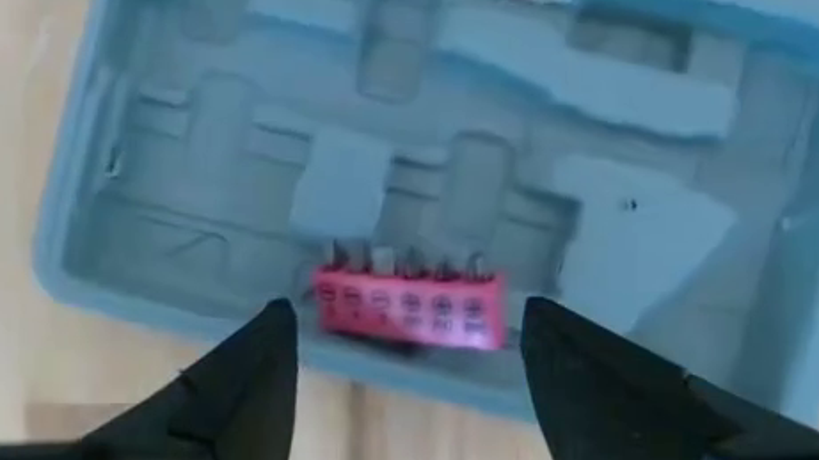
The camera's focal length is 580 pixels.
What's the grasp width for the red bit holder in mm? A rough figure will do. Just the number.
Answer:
16
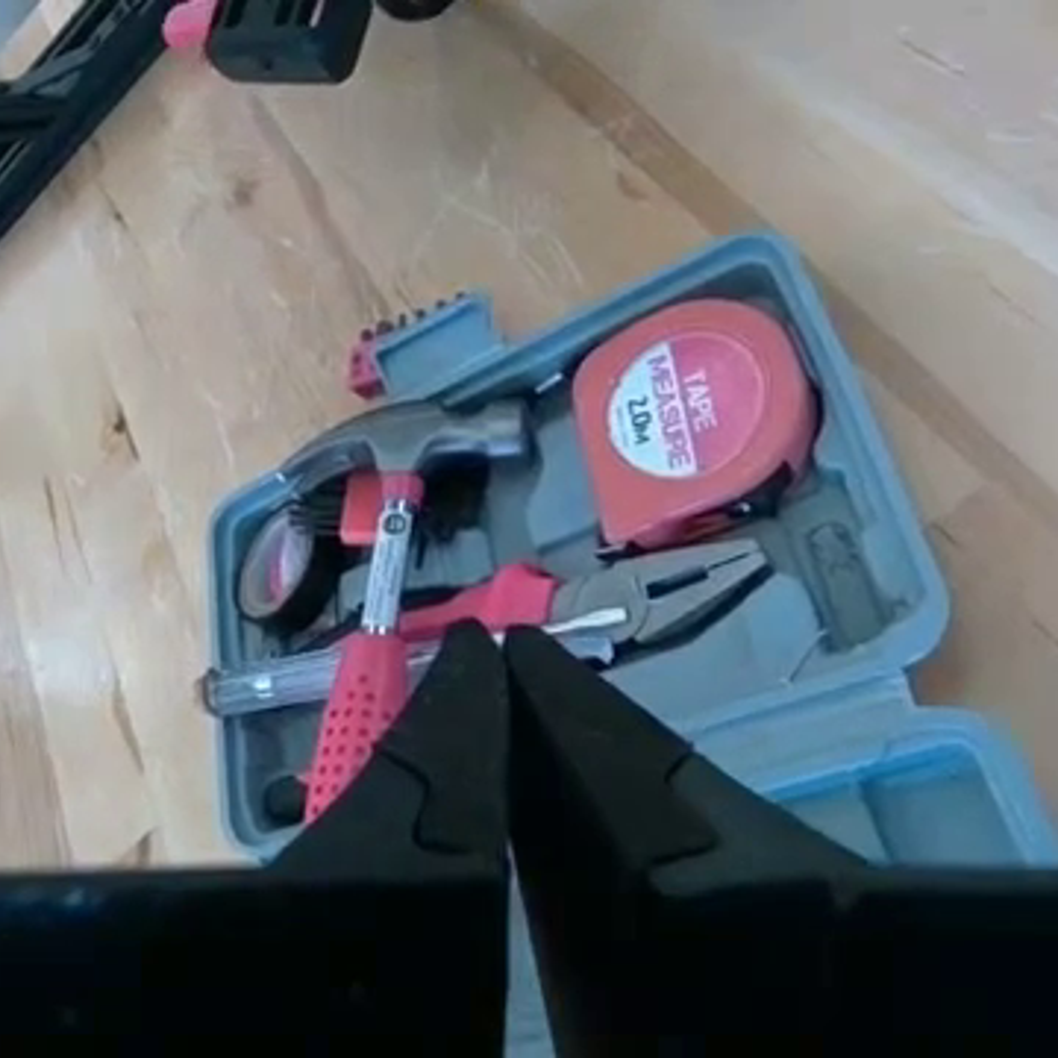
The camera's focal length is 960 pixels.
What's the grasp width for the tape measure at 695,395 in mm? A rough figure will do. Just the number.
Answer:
57
